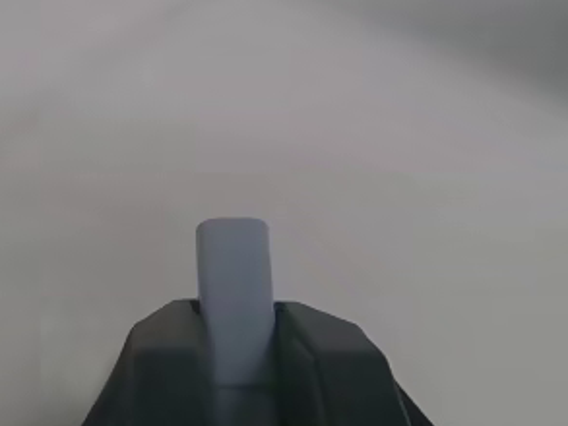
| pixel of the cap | (235, 297) |
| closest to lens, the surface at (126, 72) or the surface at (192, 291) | The surface at (192, 291). |
